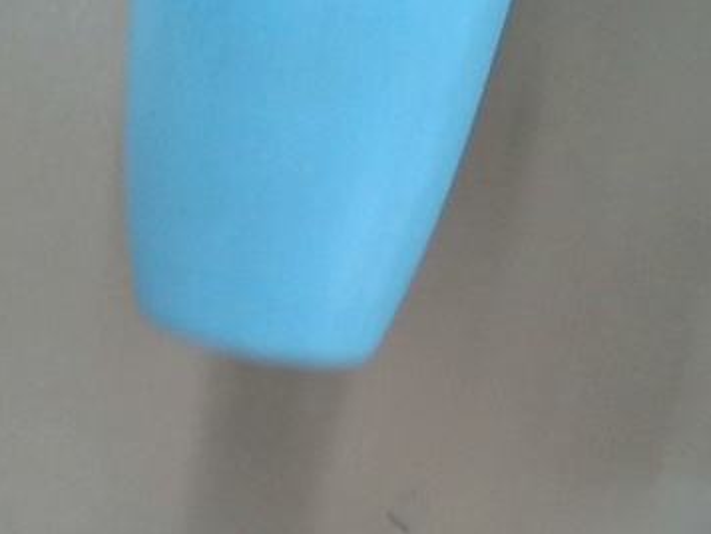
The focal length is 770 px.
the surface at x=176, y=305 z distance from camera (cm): 20.1
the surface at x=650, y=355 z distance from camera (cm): 52.7
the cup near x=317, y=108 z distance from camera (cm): 19.1
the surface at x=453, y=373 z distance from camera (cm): 49.3
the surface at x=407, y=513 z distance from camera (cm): 48.6
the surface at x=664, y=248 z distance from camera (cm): 52.8
